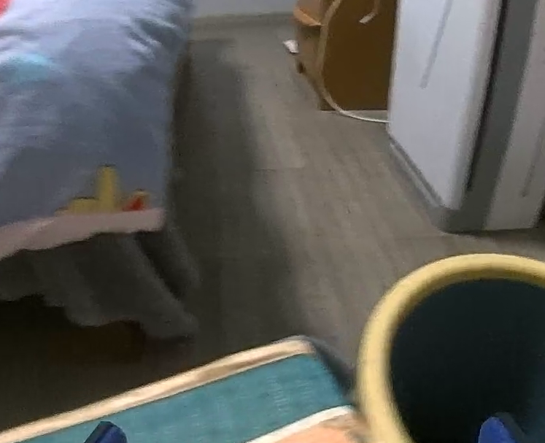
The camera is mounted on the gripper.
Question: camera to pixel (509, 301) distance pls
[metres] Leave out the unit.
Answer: 0.351

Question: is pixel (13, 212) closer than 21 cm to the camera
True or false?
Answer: False.

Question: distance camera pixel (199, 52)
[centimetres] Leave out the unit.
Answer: 211.7

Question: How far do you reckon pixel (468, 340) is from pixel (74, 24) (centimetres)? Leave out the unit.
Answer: 44.8

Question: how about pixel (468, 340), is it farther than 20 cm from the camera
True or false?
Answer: True.

